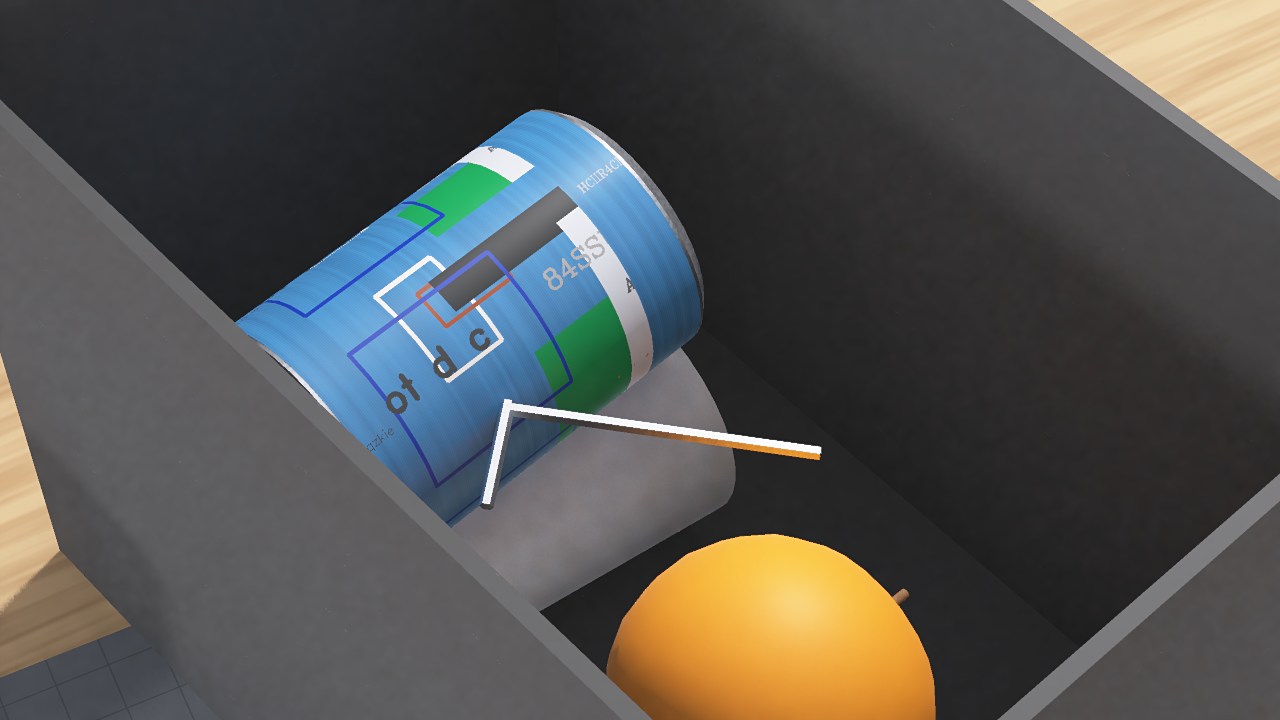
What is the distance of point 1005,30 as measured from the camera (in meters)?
0.65

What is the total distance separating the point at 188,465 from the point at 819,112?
0.645 feet

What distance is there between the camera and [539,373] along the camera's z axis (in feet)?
2.23

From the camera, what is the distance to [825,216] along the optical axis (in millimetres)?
763

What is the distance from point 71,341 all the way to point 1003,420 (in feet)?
0.83

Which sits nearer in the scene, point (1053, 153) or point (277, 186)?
point (1053, 153)

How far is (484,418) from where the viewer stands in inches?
26.46

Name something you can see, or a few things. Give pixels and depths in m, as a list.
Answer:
- hex key (620, 425): 0.668 m

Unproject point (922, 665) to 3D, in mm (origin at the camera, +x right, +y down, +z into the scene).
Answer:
(66, 71, 637)

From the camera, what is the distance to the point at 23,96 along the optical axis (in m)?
0.67

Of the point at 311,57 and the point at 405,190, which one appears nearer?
the point at 311,57

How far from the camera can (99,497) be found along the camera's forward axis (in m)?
0.74

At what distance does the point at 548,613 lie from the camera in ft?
2.61

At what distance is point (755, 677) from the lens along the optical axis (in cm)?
61.4

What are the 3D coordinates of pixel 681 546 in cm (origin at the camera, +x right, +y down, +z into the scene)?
(1.2, 5.5, 81.1)

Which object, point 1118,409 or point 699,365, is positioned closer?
point 1118,409

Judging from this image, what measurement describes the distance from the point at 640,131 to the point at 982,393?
138 millimetres

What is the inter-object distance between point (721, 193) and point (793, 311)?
0.135 feet
